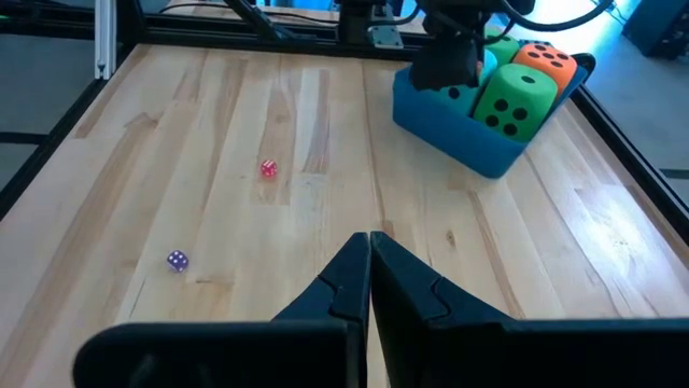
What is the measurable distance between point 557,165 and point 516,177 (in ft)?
0.234

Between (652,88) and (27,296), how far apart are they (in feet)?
11.281

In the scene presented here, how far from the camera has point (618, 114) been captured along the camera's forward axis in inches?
87.55

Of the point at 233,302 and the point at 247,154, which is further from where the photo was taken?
the point at 247,154

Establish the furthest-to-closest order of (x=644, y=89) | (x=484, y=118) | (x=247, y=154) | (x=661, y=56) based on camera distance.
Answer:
(x=661, y=56)
(x=644, y=89)
(x=484, y=118)
(x=247, y=154)

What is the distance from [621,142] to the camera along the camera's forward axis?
48.7cm

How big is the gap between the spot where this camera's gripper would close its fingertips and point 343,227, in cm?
25.7

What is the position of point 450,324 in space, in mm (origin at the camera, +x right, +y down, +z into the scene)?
(18, 22, 57)

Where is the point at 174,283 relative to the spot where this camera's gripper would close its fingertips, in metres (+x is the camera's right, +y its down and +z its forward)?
(-0.159, 0.062, 0.199)

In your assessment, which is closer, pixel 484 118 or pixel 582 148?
pixel 484 118

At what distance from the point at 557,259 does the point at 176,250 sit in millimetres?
383

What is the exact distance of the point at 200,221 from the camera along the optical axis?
1.161 ft

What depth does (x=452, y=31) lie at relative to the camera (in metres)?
0.360

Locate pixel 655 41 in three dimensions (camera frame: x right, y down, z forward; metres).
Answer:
(2.516, -1.213, 2.799)

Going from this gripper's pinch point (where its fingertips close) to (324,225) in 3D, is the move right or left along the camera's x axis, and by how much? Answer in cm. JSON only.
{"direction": "left", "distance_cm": 3.0}

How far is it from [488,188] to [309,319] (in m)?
0.410

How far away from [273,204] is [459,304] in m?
0.328

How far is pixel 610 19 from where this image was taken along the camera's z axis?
11.064 feet

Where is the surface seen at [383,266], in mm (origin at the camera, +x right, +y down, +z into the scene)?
(10, 18, 85)

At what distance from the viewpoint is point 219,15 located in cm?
63.9

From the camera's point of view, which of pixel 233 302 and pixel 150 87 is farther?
pixel 150 87

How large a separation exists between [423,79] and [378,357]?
26.1cm

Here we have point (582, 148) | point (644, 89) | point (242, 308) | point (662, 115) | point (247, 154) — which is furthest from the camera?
point (644, 89)

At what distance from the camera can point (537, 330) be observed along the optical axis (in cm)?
3.5

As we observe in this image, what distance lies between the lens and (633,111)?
226.9cm

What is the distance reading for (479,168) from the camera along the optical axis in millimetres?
436

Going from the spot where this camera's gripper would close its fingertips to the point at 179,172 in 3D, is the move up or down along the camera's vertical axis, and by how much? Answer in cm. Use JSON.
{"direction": "up", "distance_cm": 4.0}
